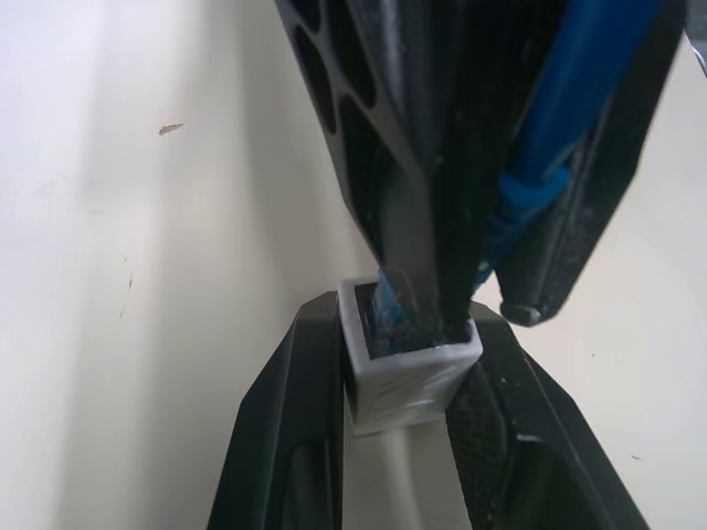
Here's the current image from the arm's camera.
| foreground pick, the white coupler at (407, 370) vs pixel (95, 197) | The white coupler at (407, 370). |
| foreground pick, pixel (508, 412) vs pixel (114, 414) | Pixel (508, 412). |
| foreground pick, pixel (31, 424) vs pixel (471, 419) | Pixel (471, 419). |
